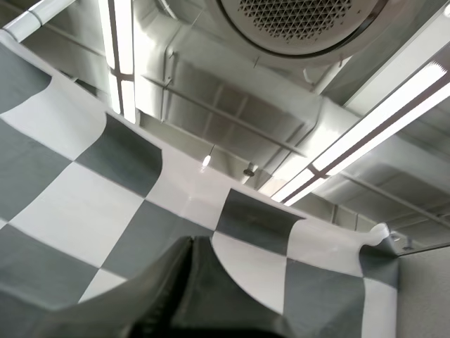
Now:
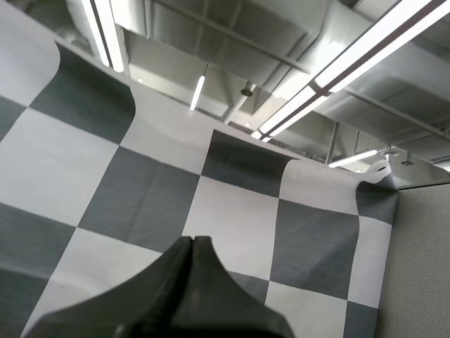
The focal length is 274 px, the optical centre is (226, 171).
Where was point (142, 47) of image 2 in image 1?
[154, 128]
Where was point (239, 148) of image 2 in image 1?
[250, 208]
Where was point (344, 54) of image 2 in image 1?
[340, 141]
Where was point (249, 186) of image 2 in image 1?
[259, 242]
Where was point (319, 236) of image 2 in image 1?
[327, 295]
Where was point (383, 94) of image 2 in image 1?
[377, 179]
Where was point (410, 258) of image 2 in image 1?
[420, 323]
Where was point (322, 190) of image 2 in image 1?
[327, 251]
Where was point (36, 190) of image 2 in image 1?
[68, 231]
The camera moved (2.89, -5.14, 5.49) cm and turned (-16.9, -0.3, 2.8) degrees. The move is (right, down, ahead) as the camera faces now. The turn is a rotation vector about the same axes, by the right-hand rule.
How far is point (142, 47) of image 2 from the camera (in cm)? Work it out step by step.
Match in image 1: (154, 128)
Lens distortion: small
Corrected for the turn = (154, 128) rotated by (16.9, 0.3, -2.8) degrees = (144, 43)
Parallax in y = 43 - 47 = -4 px, too small to triangulate
Depth ~ 276.1 cm
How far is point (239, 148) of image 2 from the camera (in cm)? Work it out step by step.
Match in image 1: (250, 208)
Lens distortion: small
Corrected for the turn = (250, 208) rotated by (16.9, 0.3, -2.8) degrees = (251, 125)
Parallax in y = 125 - 148 = -23 px
Pixels from centre = 125 - 171 = -46 px
Depth = (focal length * move down - pixels from centre * move ahead) / parallax = (274 * (-5.14) - (-46) * 5.49) / (-23) = (-1408.36 - (-252.54)) / (-23) = -1155.82 / (-23) = 50.3 cm
